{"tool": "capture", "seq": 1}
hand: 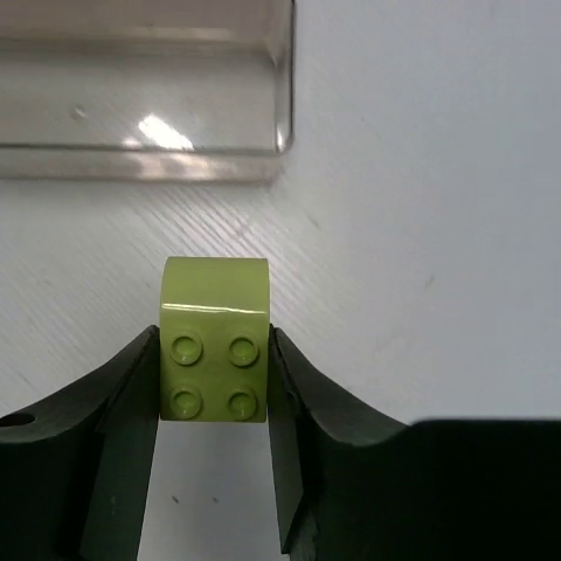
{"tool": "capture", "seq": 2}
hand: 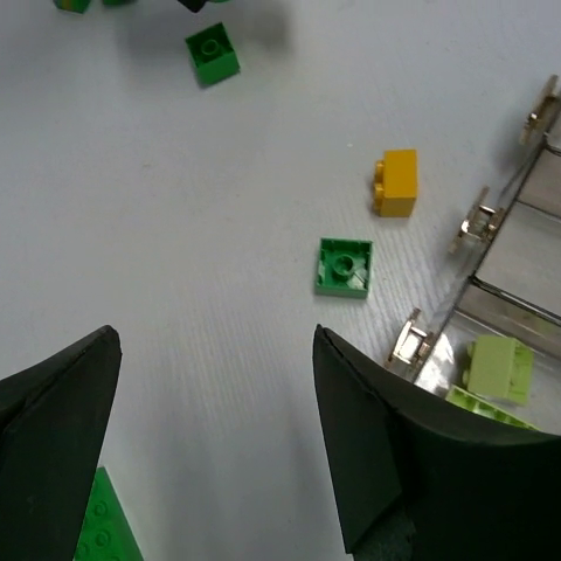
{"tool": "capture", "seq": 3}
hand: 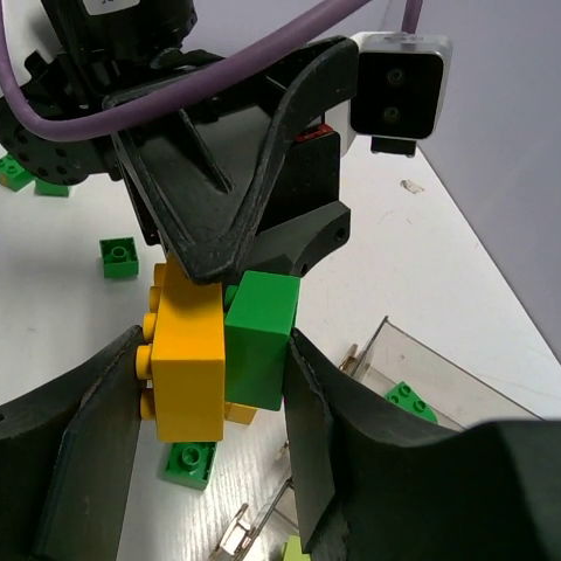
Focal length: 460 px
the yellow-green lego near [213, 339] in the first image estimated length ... 4.8 cm
